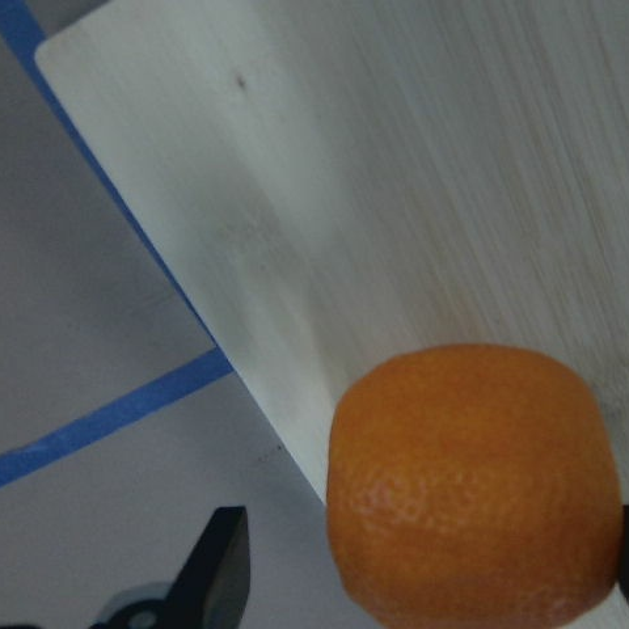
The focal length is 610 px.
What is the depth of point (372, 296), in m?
0.175
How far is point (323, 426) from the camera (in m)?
0.195
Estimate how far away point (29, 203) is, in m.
0.173
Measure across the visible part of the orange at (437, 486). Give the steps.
Physical span ~ 6.6 cm
Endpoints: (328, 486), (619, 486)
Span in the image = 619 - 328 = 291 px
